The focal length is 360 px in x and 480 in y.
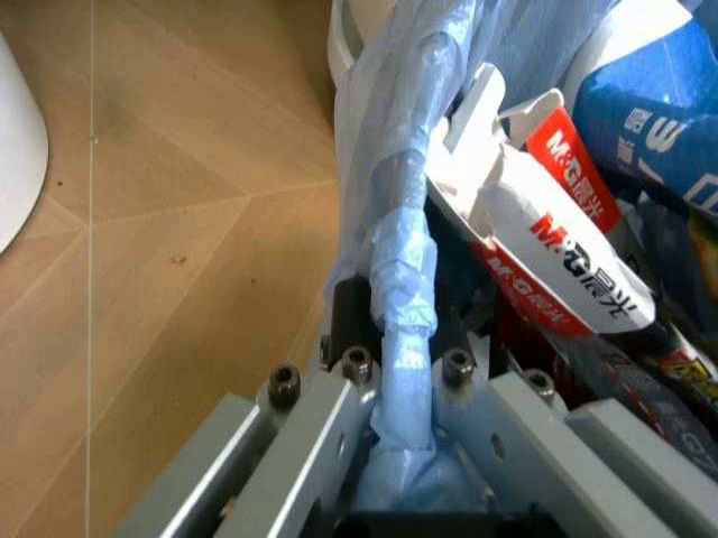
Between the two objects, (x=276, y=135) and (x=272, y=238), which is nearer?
(x=272, y=238)

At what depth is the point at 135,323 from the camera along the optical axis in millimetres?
413

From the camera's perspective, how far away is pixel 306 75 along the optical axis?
0.64 m

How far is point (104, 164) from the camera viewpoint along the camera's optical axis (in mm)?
488

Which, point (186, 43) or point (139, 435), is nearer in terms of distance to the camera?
point (139, 435)

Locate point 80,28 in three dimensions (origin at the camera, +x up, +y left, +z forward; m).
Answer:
(0.293, 0.445, 0.577)

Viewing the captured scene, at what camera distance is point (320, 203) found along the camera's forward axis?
1.754ft

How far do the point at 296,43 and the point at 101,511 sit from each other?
0.60 metres

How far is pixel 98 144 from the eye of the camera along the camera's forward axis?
1.636ft

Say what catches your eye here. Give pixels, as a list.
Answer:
- blue packet (661, 107)

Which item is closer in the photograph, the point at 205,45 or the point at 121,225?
the point at 121,225

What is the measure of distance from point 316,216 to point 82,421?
32.4cm

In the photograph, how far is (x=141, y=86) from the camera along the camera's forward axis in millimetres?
554

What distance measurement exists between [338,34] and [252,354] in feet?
1.22

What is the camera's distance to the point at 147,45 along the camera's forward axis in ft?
1.94

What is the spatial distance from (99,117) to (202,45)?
0.19 meters

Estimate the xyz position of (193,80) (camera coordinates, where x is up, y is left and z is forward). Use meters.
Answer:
(0.231, 0.263, 0.581)

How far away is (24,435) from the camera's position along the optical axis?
35.1 centimetres
